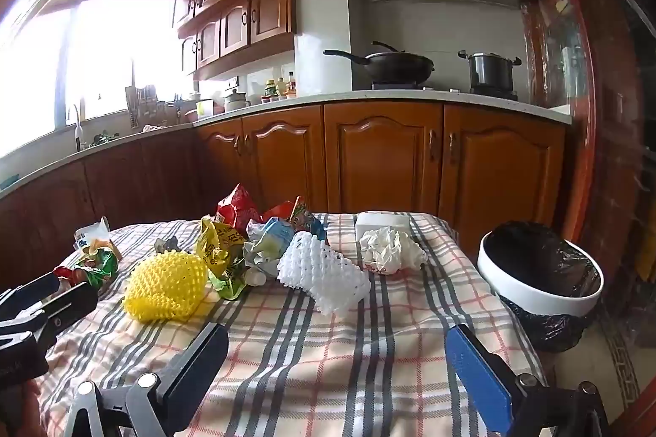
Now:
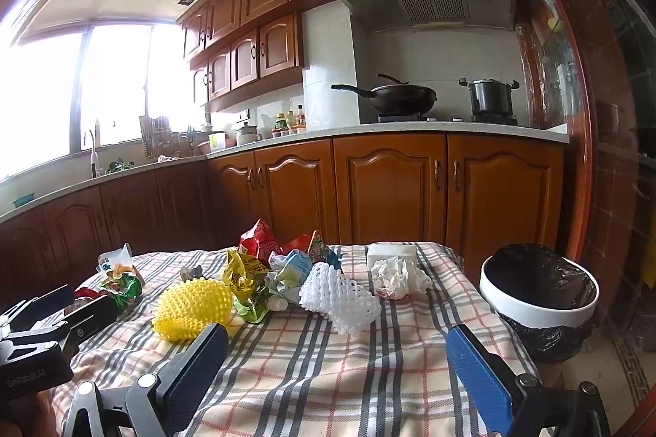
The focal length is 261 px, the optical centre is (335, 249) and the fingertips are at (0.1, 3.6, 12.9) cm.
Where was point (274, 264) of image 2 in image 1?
[252, 234]
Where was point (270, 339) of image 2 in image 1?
[246, 319]
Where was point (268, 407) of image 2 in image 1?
[241, 401]
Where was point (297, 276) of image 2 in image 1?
[276, 247]
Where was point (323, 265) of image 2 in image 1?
[305, 235]
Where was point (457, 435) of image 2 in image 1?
out of view
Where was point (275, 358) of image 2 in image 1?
[250, 341]
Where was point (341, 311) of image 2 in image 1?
[325, 289]
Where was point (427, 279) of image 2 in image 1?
[421, 253]
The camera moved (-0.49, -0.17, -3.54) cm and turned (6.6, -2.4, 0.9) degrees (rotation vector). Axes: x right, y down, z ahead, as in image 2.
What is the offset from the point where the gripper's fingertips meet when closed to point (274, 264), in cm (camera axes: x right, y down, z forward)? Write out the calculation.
Same point in image 1: (252, 234)
Lens distortion: too large to triangulate
Depth: about 32.6 cm
Right of the camera: about -7.9 cm
Down from the camera: about 1.9 cm
From the fingertips = (right, down, depth) - fingertips = (-7.9, 1.9, 32.6) - (0.1, 3.6, 12.9) = (-8.0, -1.7, 19.7) cm
Between the fingers? no
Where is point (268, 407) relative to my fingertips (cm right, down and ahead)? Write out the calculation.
Same point in image 1: (241, 401)
Lens distortion: large, but it has little effect on this depth
Corrected for the turn = (241, 401) rotated by (-6.6, 2.4, -0.9) degrees = (249, 443)
Parallax in y = 443 - 407 = 36 px
Pixels from centre = 443 - 249 = 194 px
Depth = (focal length * move down - pixels from centre * move ahead) / parallax = (261 * (-0.17) - 194 * (-3.54)) / 36 = (-44.37 - (-686.76)) / 36 = 642.39 / 36 = 17.8 cm
Right of the camera: about -5.5 cm
Down from the camera: about 12.7 cm
From the fingertips = (right, down, depth) - fingertips = (-5.5, 12.7, 17.8) - (0.1, 3.6, 12.9) = (-5.6, 9.1, 4.9) cm
Between the fingers? no
